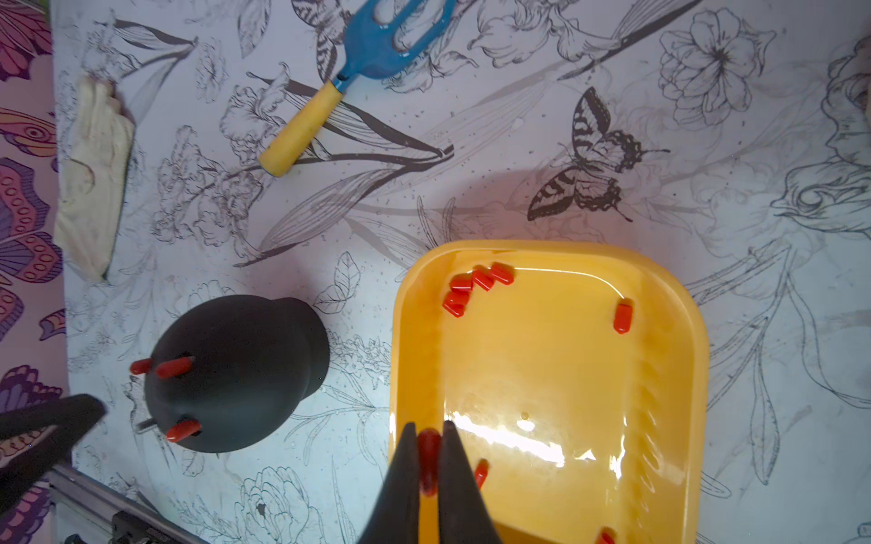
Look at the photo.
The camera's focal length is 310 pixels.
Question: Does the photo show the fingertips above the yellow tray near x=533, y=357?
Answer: no

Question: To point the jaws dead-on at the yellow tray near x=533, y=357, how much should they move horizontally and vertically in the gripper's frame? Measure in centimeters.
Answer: 7.9cm to the right and 7.4cm down

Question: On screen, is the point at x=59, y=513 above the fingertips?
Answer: no

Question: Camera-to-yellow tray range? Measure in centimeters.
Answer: approximately 23.2cm

